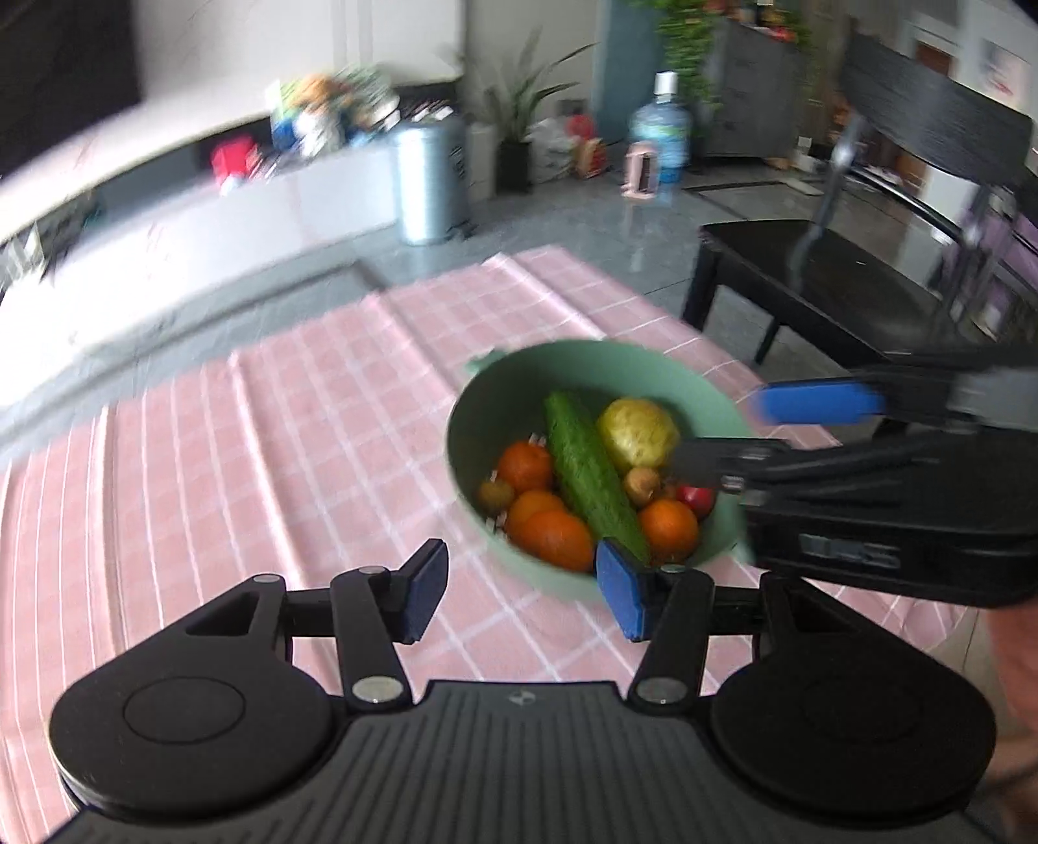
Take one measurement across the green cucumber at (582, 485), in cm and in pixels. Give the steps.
True size ~ 3.7 cm
Edge pixels: (562, 495), (615, 470)
Apparent size = sqrt((615 - 562)**2 + (495 - 470)**2) = 59 px
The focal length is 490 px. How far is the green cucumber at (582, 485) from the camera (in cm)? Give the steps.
Distance from the camera = focal length * true size / apparent size = 490 * 3.7 / 59 = 30.7 cm
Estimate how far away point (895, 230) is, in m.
2.468
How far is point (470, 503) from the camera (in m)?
0.260
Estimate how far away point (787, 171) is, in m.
2.772
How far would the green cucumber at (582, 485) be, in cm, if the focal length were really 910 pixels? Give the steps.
Distance from the camera = focal length * true size / apparent size = 910 * 3.7 / 59 = 57.1 cm
